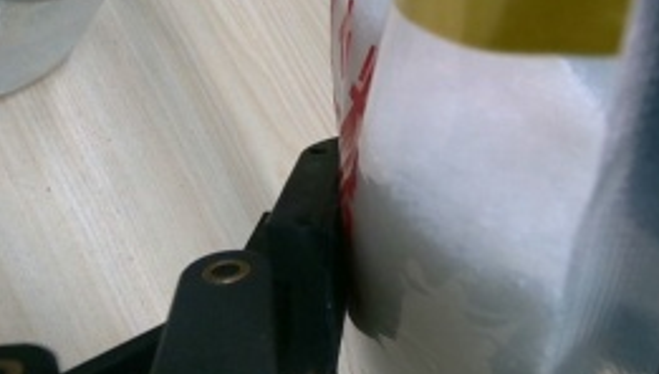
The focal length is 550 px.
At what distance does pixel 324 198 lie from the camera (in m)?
0.085

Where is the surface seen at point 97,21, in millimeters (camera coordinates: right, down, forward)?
(-111, -81, 278)

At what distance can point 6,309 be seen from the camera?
0.692 feet

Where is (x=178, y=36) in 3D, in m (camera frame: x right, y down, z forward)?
(-0.080, -0.081, 0.304)

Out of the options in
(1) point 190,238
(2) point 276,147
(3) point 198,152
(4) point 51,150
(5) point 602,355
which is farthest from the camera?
(2) point 276,147

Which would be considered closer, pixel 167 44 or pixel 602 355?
pixel 602 355

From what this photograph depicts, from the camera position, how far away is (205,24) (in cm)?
32.0

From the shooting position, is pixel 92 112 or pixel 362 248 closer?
pixel 362 248

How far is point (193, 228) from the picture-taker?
0.868 feet

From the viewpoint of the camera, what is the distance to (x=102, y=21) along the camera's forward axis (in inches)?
11.00

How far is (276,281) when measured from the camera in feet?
0.256

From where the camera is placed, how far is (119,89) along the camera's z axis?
0.271 metres

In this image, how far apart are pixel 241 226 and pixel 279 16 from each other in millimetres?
153

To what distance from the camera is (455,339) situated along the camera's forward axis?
70 mm

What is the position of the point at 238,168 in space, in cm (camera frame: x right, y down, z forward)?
(-4.6, -1.0, 29.4)

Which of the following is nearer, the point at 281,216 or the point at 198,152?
the point at 281,216

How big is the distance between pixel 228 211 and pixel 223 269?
0.208 metres

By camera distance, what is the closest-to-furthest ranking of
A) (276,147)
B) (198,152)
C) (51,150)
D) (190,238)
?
1. (51,150)
2. (190,238)
3. (198,152)
4. (276,147)

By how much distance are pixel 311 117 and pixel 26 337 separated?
0.187 metres

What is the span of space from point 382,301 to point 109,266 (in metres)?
0.185

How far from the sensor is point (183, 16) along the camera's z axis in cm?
31.2

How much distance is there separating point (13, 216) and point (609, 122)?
226mm

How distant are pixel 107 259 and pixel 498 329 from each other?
0.668 feet
